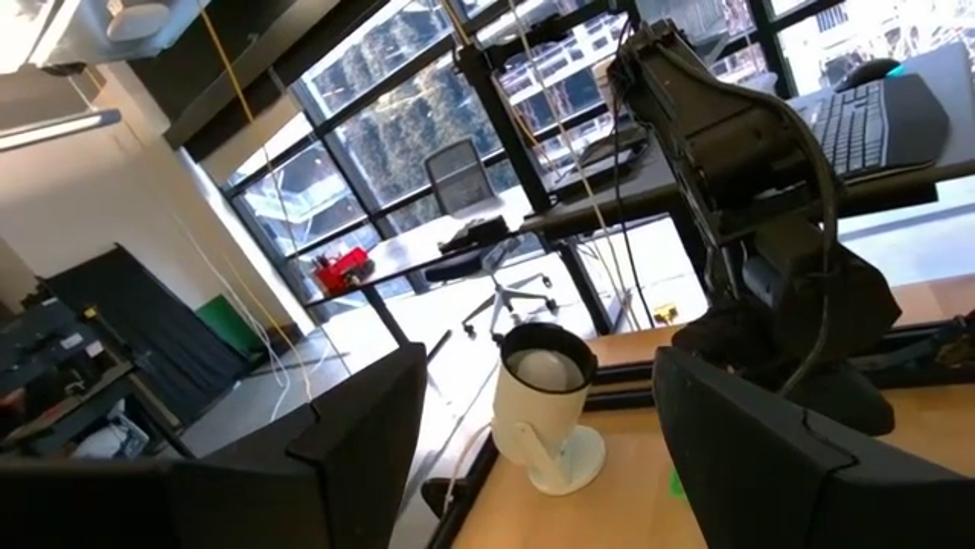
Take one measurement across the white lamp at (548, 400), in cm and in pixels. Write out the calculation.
Real size ≈ 20.5 cm
Edge pixels: (548, 325), (548, 493)
Size in pixels = 493 - 325 = 168 px
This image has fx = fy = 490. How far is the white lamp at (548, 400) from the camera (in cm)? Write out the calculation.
Distance = focal length · real size / size in pixels = 490 · 20.5 / 168 = 59.8 cm
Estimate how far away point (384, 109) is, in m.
3.82
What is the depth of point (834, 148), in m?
0.81
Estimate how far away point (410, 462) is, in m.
0.10
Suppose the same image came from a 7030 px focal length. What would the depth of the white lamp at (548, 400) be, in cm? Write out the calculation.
Distance = focal length · real size / size in pixels = 7030 · 20.5 / 168 = 857.8 cm
